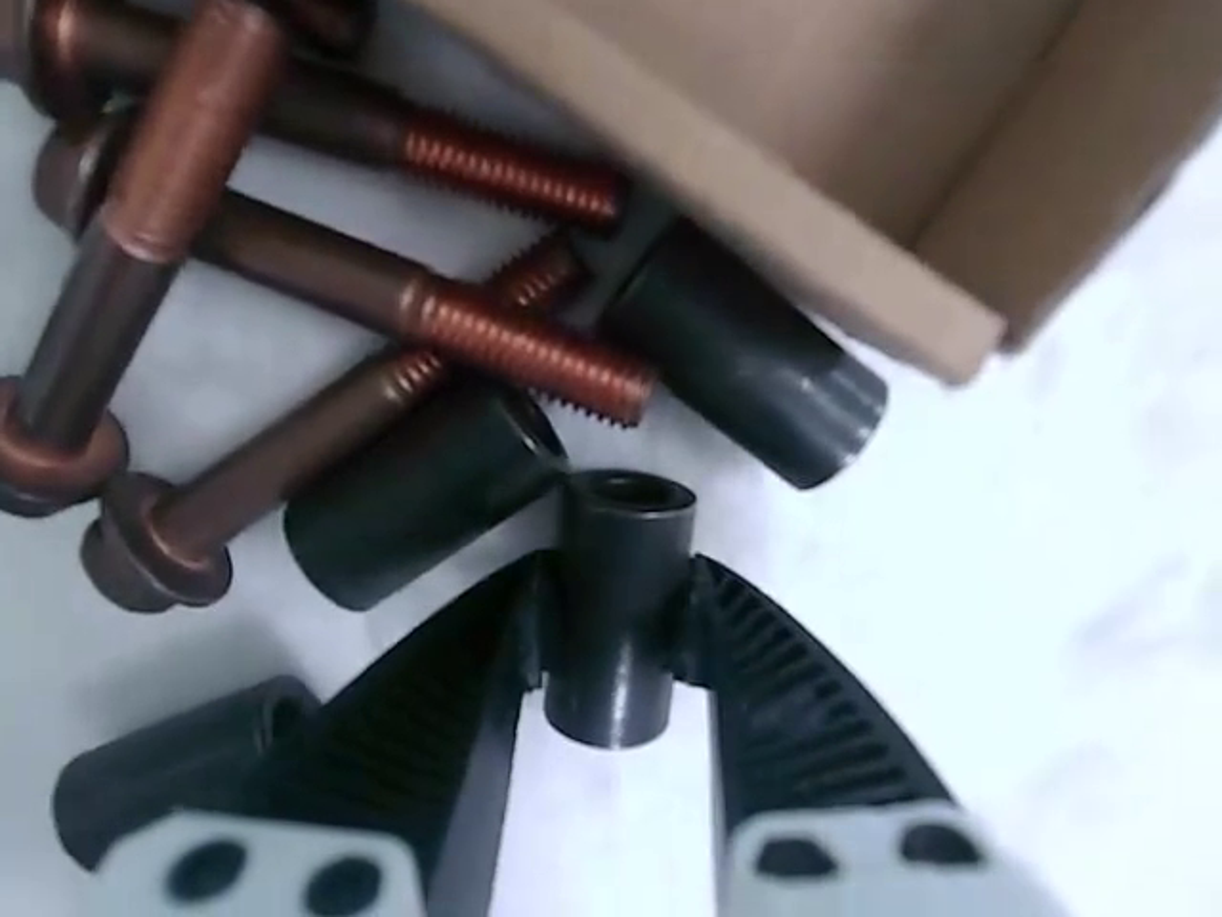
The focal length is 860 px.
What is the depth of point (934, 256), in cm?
10.8
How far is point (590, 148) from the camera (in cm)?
11.2
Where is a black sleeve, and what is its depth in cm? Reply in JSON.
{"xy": [615, 633], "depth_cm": 11.5}
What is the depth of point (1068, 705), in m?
0.136
